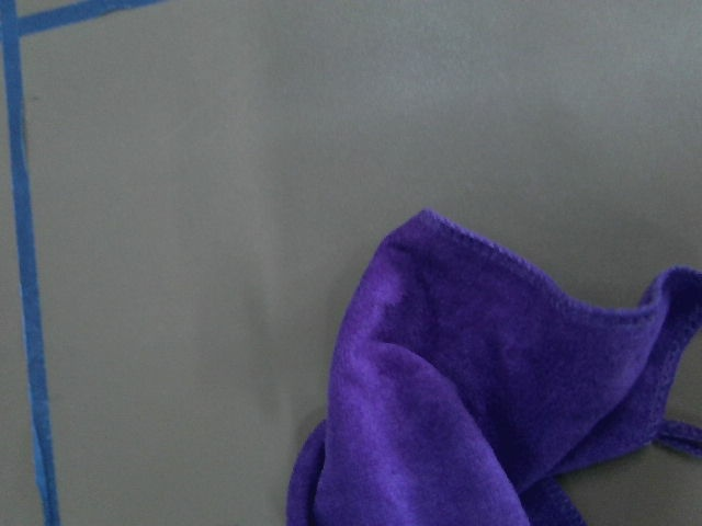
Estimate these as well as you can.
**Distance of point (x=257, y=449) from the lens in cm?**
Approximately 22.2 centimetres.

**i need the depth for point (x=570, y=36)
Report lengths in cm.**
Estimated at 20.6 centimetres.

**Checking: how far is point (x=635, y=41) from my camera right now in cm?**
Approximately 20.2 centimetres.

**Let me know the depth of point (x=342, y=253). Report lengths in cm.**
Roughly 21.9 centimetres.

